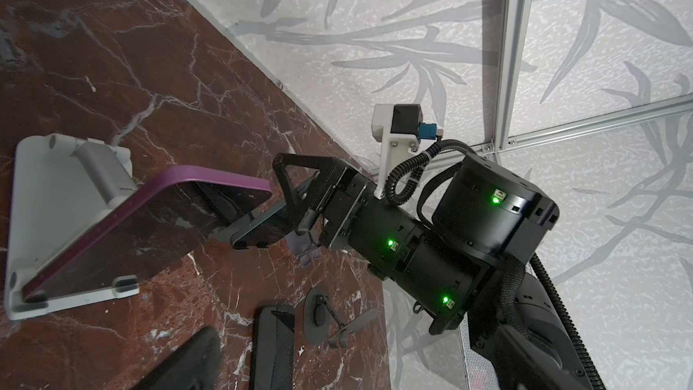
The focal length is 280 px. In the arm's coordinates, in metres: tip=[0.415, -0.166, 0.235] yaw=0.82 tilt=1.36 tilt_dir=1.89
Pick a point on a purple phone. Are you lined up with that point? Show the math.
Purple phone: at (134, 232)
Spot straight below the gripper: (21, 359)
Offset right in the picture ≈ -0.020 m (measured parallel to the ground, though from here the point appears right of the landing spot)
Offset up in the picture ≈ 0.051 m
Picture right, in the arm's axes = (cos(yaw), sin(yaw)) = (cos(0.82), sin(0.82)) = (0.682, 0.731)
Picture up, in the arm's axes = (-sin(yaw), cos(yaw)) = (-0.731, 0.682)
Move = offset right × picture right + offset up × picture up = -0.020 × (0.682, 0.731) + 0.051 × (-0.731, 0.682) = (-0.051, 0.020) m
Target = tip + move = (0.415, -0.166) + (-0.051, 0.020) = (0.364, -0.146) m
Distance to move = √((-0.051)² + 0.020²) = 0.055 m
Lined up (within 0.02 m)? 0.055 ≥ 0.02, so no
